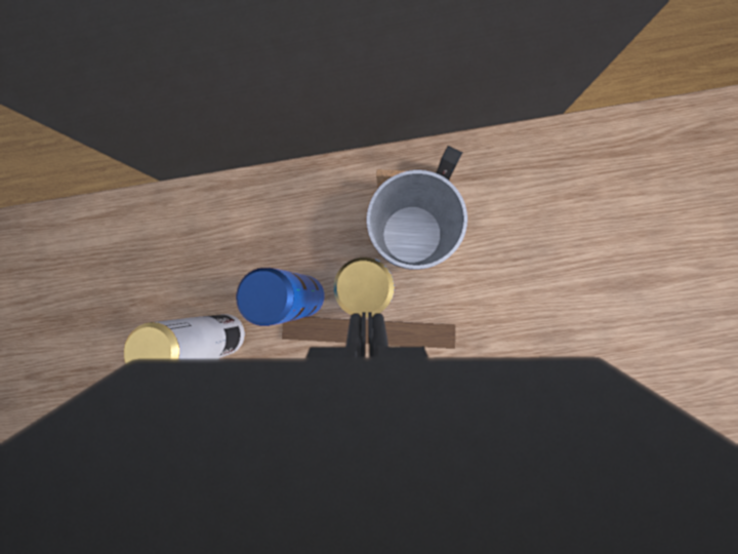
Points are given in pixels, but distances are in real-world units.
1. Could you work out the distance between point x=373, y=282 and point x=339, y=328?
0.148 m
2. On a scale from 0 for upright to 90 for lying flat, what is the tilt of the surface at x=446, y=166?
1 degree
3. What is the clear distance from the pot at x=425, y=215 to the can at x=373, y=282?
0.009 m
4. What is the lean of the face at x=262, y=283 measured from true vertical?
90 degrees
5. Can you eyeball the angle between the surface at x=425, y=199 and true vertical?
13 degrees
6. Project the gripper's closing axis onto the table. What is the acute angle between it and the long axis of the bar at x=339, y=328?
3 degrees
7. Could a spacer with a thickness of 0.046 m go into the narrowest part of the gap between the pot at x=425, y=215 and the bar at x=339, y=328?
yes
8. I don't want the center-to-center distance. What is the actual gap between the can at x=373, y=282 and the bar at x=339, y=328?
0.013 m
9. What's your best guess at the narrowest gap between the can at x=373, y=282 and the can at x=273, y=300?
0.036 m
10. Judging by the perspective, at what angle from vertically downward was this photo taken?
5 degrees
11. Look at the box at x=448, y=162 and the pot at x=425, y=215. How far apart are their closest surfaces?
0.028 m
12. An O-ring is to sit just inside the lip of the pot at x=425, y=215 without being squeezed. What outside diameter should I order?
0.094 m
